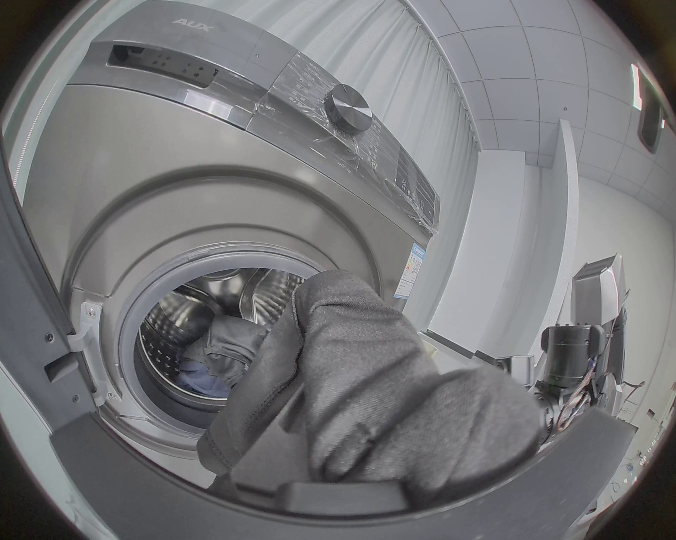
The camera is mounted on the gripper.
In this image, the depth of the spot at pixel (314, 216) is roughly 0.19 m.
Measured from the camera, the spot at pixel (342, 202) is 0.20 m away.
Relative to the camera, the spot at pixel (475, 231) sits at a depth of 2.06 m.
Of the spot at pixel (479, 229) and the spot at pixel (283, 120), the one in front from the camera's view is the spot at pixel (283, 120).
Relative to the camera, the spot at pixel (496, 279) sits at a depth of 1.81 m.
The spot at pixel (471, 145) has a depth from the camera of 1.81 m.
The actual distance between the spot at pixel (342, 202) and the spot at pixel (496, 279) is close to 2.56 m.
